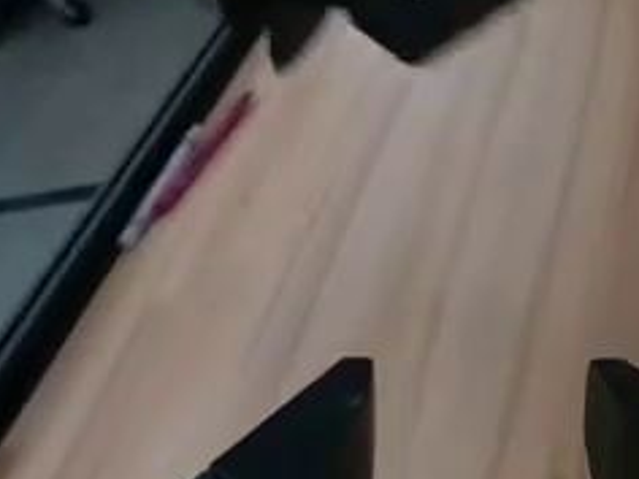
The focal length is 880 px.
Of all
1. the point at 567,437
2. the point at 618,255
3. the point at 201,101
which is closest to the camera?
the point at 567,437

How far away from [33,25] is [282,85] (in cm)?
371.9

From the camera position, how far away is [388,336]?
0.31 metres

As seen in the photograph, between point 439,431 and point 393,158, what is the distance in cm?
15.4

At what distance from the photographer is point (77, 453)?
1.146 ft

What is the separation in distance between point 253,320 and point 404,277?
0.219 ft

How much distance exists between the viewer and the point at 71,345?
1.334ft

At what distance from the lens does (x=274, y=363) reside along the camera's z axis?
33.2 centimetres

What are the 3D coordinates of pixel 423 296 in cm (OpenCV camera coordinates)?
(3.9, 2.1, 31.8)

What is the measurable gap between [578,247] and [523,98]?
0.10 meters

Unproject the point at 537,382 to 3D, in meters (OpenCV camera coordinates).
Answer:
(0.068, 0.045, 0.267)

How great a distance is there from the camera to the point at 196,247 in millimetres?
416

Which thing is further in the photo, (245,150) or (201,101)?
(201,101)

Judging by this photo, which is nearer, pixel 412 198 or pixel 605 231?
pixel 605 231

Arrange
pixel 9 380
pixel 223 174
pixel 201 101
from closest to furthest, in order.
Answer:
pixel 9 380
pixel 223 174
pixel 201 101

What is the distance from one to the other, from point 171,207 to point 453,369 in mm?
211

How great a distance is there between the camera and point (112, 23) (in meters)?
3.49

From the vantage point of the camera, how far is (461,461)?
10.25 inches

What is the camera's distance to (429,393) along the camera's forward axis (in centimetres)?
28.6

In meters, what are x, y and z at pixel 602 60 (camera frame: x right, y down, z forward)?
(0.123, -0.077, 0.370)

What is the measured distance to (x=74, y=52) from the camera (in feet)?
11.24

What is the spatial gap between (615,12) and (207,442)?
26.0cm
